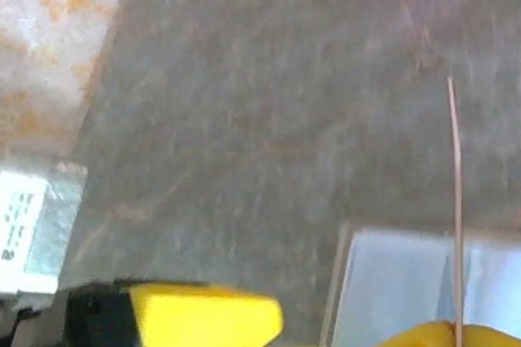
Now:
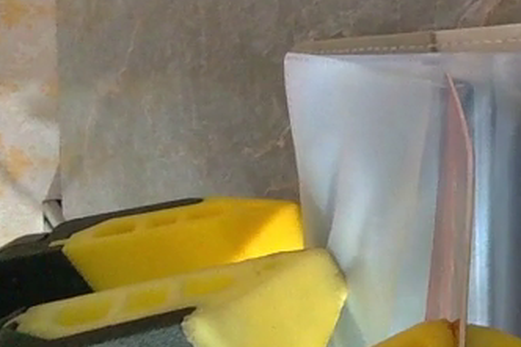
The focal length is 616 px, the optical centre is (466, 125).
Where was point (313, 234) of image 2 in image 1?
[334, 339]
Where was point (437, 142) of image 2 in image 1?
[433, 293]
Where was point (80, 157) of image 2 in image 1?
[66, 263]
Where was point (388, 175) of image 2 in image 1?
[398, 307]
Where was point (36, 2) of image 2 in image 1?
[50, 121]
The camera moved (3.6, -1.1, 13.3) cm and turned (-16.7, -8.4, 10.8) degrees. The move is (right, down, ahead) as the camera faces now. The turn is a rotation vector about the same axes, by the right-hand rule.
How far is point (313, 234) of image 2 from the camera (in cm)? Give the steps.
Match in image 1: (334, 339)
Lens distortion: small
Corrected for the turn = (334, 339) rotated by (16.7, 8.4, -10.8) degrees = (454, 161)
Disparity in x = 454 − 313 = 141 px
Pixels from centre = 454 − 466 = -12 px
Depth = (focal length × move right − pixels from centre × move ahead) / disparity = (616 × 3.6 − (-12) × 13.3) / 141 = (2217.6 − (-159.6)) / 141 = 2377.2 / 141 = 16.9 cm
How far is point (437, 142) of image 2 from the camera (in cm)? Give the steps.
Match in image 1: (433, 293)
Lens distortion: small
Corrected for the turn = (433, 293) rotated by (16.7, 8.4, -10.8) degrees = (538, 105)
Disparity in x = 538 − 437 = 101 px
Pixels from centre = 538 − 466 = 72 px
Depth = (focal length × move right − pixels from centre × move ahead) / disparity = (616 × 3.6 − 72 × 13.3) / 101 = (2217.6 − 957.6) / 101 = 1260 / 101 = 12.5 cm
